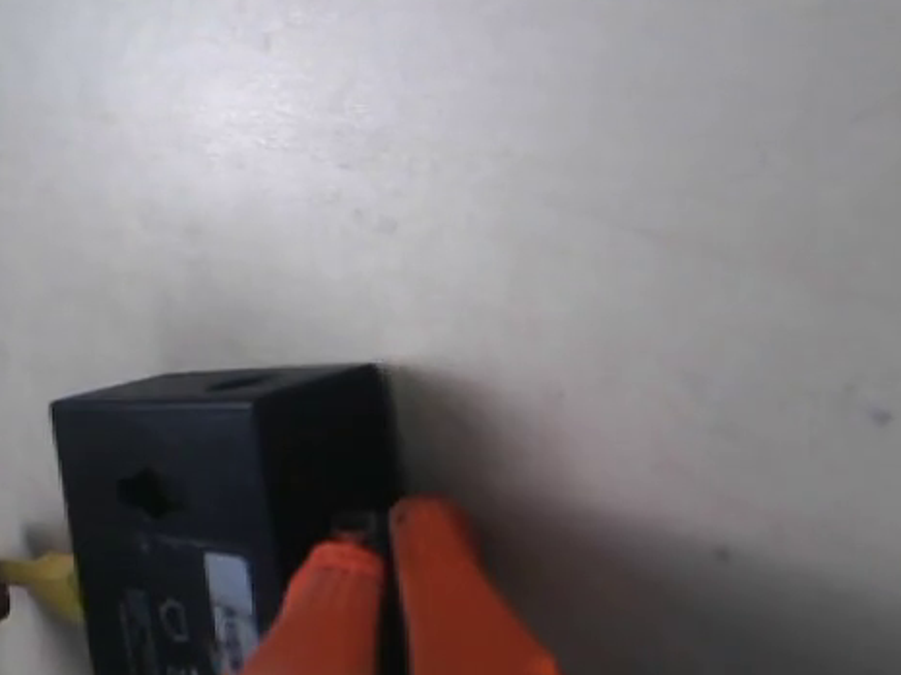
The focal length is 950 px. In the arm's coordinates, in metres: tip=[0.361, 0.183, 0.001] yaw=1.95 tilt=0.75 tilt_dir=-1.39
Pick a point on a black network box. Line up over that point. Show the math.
Black network box: pixel (204, 482)
Going straight down, the gripper lands at: (447, 565)
Gap right in the image ~ -0.015 m
Gap up in the image ~ 0.017 m
Image right, in the arm's axes = (cos(yaw), sin(yaw)) = (cos(1.95), sin(1.95)) = (-0.370, 0.929)
Image up, in the arm's axes = (-sin(yaw), cos(yaw)) = (-0.929, -0.370)
Move = gap right * image right + gap up * image up = -0.015 * (-0.370, 0.929) + 0.017 * (-0.929, -0.370) = (-0.010, -0.020) m
New position = tip + move = (0.361, 0.183) + (-0.010, -0.020) = (0.351, 0.163) m
Distance to move = sqrt((-0.010)**2 + (-0.020)**2) = 0.022 m
Lined up before moving (within 0.02 m)? 0.022 >= 0.02, so no
